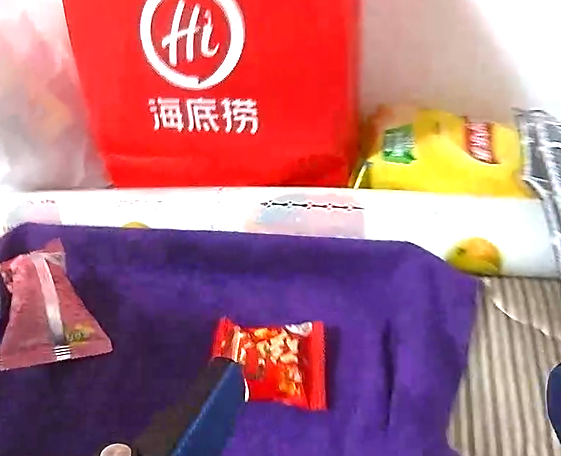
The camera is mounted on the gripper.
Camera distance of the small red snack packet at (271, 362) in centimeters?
23.8 centimetres

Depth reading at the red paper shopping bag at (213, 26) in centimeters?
28.3 centimetres

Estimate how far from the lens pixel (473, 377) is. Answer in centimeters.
24.1 centimetres

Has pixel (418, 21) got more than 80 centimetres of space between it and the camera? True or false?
False

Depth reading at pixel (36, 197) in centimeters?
36.0 centimetres

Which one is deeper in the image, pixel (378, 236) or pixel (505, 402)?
Pixel (378, 236)

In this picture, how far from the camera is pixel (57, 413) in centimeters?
24.8 centimetres

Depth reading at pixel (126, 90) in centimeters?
33.6 centimetres

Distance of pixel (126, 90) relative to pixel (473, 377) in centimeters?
32.7 centimetres

